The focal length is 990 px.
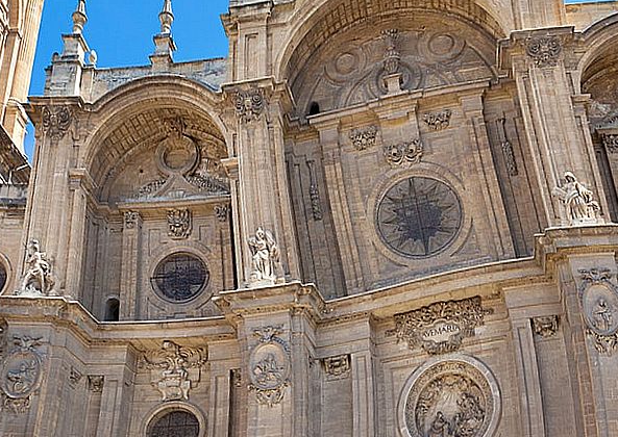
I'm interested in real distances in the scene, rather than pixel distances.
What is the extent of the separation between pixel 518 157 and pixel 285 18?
904cm

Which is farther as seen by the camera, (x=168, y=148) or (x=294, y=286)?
(x=168, y=148)

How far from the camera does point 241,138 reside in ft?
101

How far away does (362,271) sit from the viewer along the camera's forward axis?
29962 mm

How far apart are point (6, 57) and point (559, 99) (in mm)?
29837

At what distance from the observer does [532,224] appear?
2873 cm

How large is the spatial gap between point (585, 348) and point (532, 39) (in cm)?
975

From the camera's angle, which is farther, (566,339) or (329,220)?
(329,220)

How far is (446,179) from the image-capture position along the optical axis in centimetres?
3011

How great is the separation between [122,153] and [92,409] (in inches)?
371

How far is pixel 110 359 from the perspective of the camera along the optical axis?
30148 mm

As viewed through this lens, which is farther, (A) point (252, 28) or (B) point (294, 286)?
(A) point (252, 28)

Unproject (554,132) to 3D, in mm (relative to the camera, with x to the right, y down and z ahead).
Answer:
(6855, -2397, 27297)

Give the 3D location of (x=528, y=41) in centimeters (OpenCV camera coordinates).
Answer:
(645, -521, 2878)

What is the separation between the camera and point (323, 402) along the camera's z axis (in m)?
27.4

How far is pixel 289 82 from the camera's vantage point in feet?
109

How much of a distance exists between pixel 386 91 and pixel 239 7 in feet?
19.0

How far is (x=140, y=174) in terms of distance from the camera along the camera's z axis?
3479 centimetres

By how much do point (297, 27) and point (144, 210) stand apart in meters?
7.84

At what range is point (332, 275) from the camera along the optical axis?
3034 centimetres

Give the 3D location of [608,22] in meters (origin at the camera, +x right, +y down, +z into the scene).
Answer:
(8.93, -5.87, 29.19)
